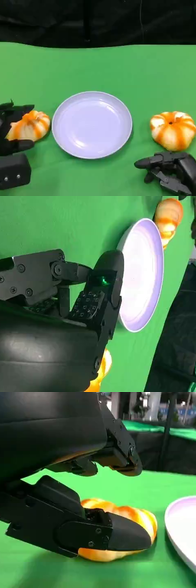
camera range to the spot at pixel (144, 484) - 366 millimetres.
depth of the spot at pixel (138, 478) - 409 millimetres.
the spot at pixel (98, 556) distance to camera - 155 millimetres.
